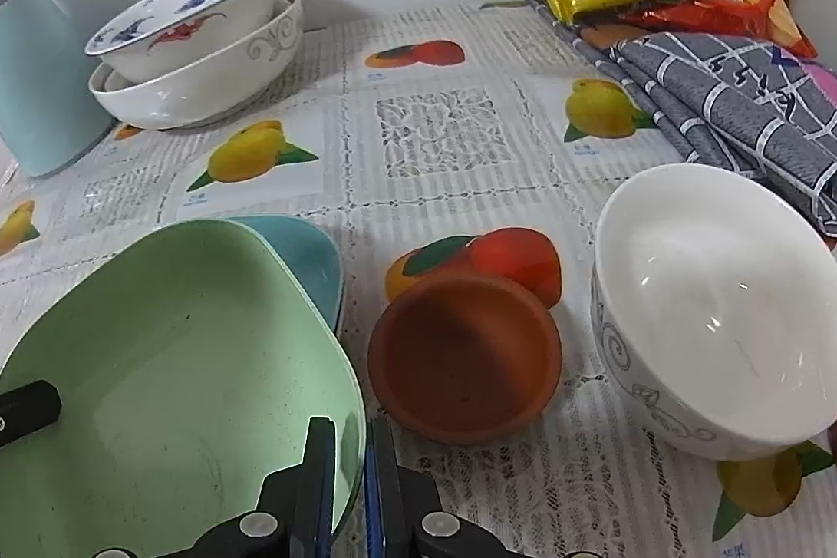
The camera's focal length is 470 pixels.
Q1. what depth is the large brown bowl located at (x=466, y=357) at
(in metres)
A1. Depth: 0.184 m.

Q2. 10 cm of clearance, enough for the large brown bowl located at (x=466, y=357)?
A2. yes

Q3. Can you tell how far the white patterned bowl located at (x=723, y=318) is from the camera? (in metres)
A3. It's roughly 0.171 m from the lens.

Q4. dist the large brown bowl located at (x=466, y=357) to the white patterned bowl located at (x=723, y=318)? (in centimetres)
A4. Roughly 13.0 cm in a straight line.

